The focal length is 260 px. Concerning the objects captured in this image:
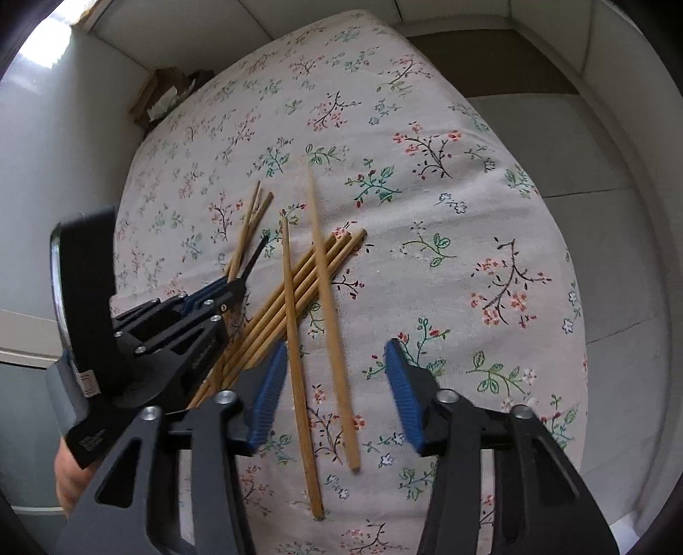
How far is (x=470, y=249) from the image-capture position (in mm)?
149

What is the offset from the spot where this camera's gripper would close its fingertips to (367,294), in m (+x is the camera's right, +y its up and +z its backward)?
(0.019, 0.029, -0.042)

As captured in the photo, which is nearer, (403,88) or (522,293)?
(522,293)

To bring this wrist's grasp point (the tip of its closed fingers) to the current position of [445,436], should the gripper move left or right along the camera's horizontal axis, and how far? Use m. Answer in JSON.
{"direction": "right", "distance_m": 0.031}

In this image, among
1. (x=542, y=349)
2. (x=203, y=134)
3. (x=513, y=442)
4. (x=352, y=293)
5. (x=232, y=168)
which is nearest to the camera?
(x=513, y=442)

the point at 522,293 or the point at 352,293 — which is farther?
the point at 352,293

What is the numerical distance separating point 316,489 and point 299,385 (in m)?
0.09

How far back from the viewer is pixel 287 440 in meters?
0.17

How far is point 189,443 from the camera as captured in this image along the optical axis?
0.199 ft

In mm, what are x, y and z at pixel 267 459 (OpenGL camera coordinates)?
(-57, -145, -176)

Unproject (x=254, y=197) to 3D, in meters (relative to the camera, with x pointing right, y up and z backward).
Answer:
(-0.077, 0.081, -0.229)

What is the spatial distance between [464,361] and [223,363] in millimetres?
184

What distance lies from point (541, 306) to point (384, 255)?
0.11 m

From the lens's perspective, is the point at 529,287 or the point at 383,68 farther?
the point at 383,68

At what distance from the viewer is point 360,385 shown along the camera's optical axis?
0.16 metres

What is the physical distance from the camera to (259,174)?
23.5 centimetres

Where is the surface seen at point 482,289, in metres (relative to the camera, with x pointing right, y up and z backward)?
(0.087, -0.004, -0.141)

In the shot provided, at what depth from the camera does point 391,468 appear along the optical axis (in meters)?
0.14

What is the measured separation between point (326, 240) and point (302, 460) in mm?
167

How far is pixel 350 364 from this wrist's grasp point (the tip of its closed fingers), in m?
0.04

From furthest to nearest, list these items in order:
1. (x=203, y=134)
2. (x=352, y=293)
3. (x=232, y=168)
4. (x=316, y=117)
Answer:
(x=203, y=134)
(x=232, y=168)
(x=316, y=117)
(x=352, y=293)

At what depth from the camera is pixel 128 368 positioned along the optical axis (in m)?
0.09

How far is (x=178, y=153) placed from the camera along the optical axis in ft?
1.05

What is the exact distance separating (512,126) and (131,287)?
0.82 metres

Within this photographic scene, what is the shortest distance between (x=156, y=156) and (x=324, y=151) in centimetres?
37.3

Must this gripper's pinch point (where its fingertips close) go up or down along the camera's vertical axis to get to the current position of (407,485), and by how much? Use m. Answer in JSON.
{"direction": "down", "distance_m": 0.098}

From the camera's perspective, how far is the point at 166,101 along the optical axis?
0.43m
